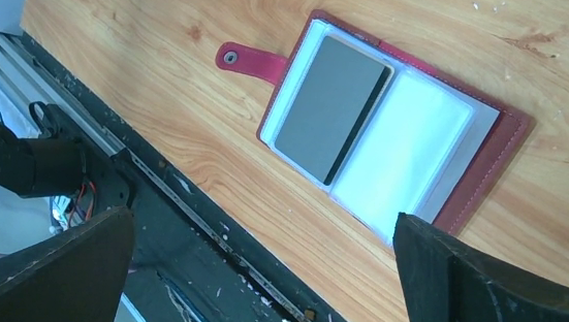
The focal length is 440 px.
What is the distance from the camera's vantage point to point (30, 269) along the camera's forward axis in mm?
91

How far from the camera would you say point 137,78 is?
43.8 centimetres

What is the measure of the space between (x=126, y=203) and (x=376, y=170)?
27.2cm

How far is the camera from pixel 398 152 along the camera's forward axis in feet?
0.86

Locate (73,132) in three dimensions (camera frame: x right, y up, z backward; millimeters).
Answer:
(-236, 32, -493)

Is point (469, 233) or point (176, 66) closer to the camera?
point (469, 233)

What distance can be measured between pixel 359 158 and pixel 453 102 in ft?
0.21

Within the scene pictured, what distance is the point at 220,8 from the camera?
0.37 m

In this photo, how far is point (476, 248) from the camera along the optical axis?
0.25m

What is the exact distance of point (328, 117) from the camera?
11.54 inches

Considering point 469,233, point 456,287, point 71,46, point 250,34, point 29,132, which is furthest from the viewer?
point 29,132

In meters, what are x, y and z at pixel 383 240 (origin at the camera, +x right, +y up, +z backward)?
(0.060, -0.048, -0.268)

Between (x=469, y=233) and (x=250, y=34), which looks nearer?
(x=469, y=233)

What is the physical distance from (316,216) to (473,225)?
0.344 ft

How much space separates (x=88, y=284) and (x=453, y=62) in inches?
8.78

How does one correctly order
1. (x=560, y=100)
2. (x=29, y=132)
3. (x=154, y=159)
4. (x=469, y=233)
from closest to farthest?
(x=560, y=100)
(x=469, y=233)
(x=154, y=159)
(x=29, y=132)

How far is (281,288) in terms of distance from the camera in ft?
1.11

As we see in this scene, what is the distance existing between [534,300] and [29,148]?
1.514 feet

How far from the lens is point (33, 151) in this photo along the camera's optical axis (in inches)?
16.94

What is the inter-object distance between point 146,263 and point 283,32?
0.26 m

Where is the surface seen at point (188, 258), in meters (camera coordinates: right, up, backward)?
(-0.086, -0.087, -0.395)

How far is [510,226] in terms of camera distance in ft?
0.78

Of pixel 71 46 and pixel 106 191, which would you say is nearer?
pixel 106 191
